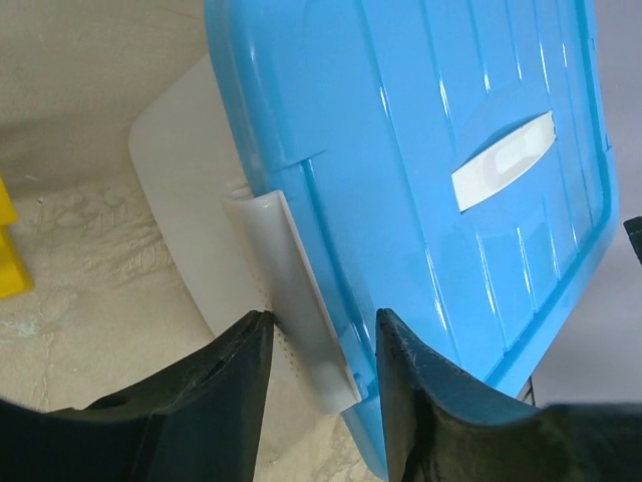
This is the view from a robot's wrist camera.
depth of the spot at <534, 311>
Answer: 25.8 centimetres
depth of the white latch at pixel <290, 271>
Answer: 13.7 centimetres
depth of the spot at <353, 145>
Answer: 15.6 centimetres
depth of the spot at <228, 69>
Answer: 13.0 centimetres
depth of the spot at <183, 268>
Answer: 29.8 centimetres
depth of the spot at <600, 318>
Answer: 53.3 centimetres
